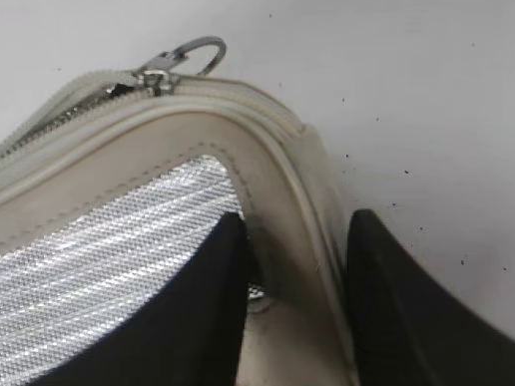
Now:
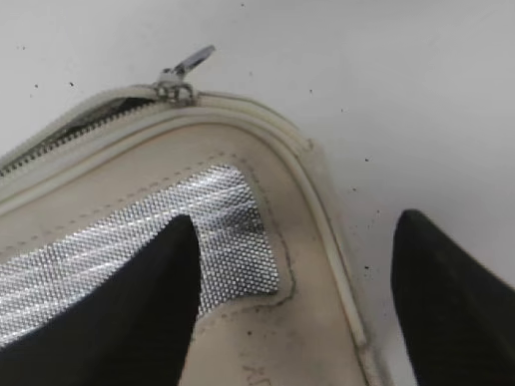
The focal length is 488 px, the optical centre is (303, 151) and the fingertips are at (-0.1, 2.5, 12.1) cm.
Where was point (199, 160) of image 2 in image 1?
[179, 151]
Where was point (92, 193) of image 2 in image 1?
[71, 190]
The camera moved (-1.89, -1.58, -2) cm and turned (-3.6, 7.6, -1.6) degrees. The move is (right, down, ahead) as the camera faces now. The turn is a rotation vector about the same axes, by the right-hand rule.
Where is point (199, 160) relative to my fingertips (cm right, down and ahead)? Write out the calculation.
Match in image 1: (179, 151)
Lens distortion: small
Corrected for the turn = (179, 151) rotated by (3.6, -7.6, 1.6) degrees = (107, 115)
Shift in x = 107 - 199 = -92 px
Pixels from centre = 107 - 303 = -196 px
Depth = (focal length * move right - pixels from centre * move ahead) / shift = (488 * (-1.89) - (-196) * (-2)) / (-92) = (-922.32 - 392) / (-92) = -1314.32 / (-92) = 14.3 cm
Right of the camera = (x - centre x) * depth / focal length = (199 - 303) * 14.3 / 488 = -3.0 cm
Down from the camera = (y - centre y) * depth / focal length = (160 - 151) * 14.3 / 488 = 0.3 cm
From the fingertips = (right, down, depth) - fingertips = (-3.0, 0.3, 14.3) - (-0.1, 2.5, 12.1) = (-2.9, -2.2, 2.2) cm
Between the fingers? no
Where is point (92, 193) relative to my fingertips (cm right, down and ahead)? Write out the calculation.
Match in image 1: (71, 190)
Lens distortion: small
Corrected for the turn = (71, 190) rotated by (3.6, -7.6, 1.6) degrees = (-14, 153)
Shift in x = -14 - 92 = -106 px
Pixels from centre = -14 - 303 = -317 px
Depth = (focal length * move right - pixels from centre * move ahead) / shift = (488 * (-1.89) - (-317) * (-2)) / (-106) = (-922.32 - 634) / (-106) = -1556.32 / (-106) = 14.7 cm
Right of the camera = (x - centre x) * depth / focal length = (92 - 303) * 14.7 / 488 = -6.4 cm
Down from the camera = (y - centre y) * depth / focal length = (193 - 151) * 14.7 / 488 = 1.3 cm
From the fingertips = (right, down, depth) - fingertips = (-6.4, 1.3, 14.7) - (-0.1, 2.5, 12.1) = (-6.3, -1.2, 2.6) cm
Between the fingers? no
